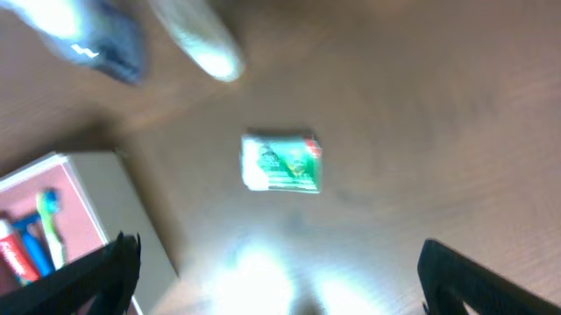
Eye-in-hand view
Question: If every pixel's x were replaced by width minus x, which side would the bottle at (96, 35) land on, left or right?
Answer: Right.

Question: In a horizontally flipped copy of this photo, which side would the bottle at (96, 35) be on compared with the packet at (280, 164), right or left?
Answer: Right.

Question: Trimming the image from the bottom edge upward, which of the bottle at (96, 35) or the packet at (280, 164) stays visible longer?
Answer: The bottle.

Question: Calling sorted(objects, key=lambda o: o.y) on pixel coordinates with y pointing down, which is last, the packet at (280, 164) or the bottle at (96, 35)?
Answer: The packet.

